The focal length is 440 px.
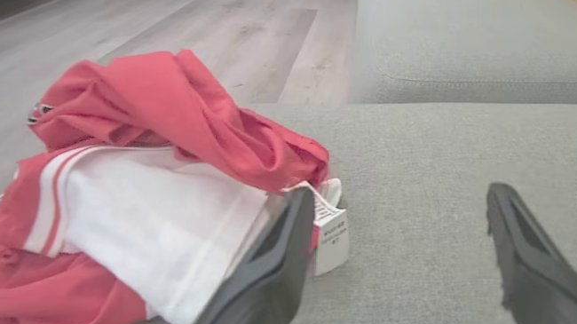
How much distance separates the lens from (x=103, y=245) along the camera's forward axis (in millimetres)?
243

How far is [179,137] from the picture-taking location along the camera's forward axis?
9.63 inches

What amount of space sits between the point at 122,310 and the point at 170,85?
0.380 ft

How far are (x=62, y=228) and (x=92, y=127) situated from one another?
0.187ft

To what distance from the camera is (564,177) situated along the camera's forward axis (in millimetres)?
294

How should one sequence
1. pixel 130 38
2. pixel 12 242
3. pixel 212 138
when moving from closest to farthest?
1. pixel 212 138
2. pixel 12 242
3. pixel 130 38

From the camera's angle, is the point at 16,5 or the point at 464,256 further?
the point at 16,5

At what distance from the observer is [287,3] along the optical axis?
2493 millimetres

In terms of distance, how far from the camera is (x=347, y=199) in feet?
1.02

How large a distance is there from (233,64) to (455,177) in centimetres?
145.3

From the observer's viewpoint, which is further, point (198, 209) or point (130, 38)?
point (130, 38)

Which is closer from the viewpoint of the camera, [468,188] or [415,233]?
[415,233]

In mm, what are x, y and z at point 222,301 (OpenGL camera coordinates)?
(-11, -24, -78)

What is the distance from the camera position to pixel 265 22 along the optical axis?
217.1 centimetres

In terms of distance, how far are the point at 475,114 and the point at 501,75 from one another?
222 millimetres

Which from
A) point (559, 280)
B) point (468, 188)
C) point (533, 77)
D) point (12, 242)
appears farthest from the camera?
point (533, 77)

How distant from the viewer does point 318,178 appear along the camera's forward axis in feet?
0.91

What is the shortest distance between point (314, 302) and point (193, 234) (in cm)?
7.4

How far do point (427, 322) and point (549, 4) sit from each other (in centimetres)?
93.3

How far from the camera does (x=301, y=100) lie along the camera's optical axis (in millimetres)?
1370

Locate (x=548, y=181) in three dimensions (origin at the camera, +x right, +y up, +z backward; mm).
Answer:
(195, -15, -294)

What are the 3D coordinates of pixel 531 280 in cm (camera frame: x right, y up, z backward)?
(4.3, -2.1, -7.0)

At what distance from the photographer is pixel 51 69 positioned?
1.75 metres
